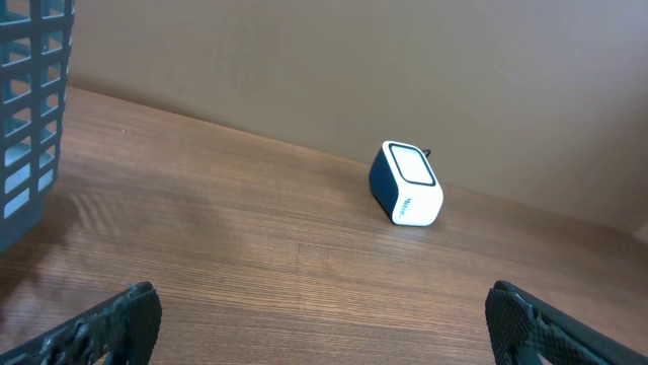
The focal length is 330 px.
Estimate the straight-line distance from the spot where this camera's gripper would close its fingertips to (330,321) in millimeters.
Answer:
234

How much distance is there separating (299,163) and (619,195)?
2.582ft

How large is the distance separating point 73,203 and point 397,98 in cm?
50.7

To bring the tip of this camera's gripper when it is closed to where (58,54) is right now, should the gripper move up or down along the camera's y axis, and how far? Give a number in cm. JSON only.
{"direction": "up", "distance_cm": 12.7}

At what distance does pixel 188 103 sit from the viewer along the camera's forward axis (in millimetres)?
574

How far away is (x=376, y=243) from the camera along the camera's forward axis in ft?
1.444

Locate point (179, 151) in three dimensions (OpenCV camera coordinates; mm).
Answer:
(-210, -46, 473)

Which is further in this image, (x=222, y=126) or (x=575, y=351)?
(x=222, y=126)

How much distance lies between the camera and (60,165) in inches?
14.41

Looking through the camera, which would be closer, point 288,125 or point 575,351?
point 575,351

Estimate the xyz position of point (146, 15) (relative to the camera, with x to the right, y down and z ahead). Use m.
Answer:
(-0.274, -0.256, 0.497)

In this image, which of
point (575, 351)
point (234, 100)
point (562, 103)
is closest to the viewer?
point (575, 351)

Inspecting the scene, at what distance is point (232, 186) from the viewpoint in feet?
1.451

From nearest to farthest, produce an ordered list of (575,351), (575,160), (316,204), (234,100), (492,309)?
(575,351)
(492,309)
(316,204)
(234,100)
(575,160)

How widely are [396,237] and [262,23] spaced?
39.0 centimetres

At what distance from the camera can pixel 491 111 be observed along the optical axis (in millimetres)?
636

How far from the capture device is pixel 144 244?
0.312 metres

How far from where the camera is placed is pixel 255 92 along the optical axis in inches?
22.63

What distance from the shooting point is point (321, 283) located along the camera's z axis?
1.135ft

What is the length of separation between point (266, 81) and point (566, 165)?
0.670 m

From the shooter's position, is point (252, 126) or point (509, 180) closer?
point (252, 126)

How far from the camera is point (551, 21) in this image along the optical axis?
0.559 m

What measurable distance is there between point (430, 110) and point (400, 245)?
29.8 cm

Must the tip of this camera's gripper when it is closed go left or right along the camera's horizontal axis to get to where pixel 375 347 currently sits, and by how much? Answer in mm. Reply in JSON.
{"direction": "right", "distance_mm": 47}

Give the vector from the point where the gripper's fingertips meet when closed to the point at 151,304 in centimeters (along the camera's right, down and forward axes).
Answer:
(-4.8, 0.0, -0.4)

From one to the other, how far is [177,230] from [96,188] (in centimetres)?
10.6

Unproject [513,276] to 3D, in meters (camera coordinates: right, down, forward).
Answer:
(0.281, 0.138, 0.486)
